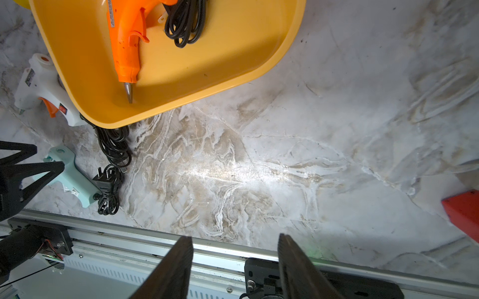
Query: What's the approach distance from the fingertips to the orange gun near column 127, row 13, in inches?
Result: Roughly 5.8 in
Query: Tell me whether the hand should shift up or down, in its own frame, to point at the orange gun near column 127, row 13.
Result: Up
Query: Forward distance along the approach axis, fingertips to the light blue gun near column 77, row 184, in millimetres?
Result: Roughly 172 mm
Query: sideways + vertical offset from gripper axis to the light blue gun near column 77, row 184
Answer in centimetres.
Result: 28.1 cm to the left, 9.6 cm down
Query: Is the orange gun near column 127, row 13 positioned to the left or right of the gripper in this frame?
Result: Left
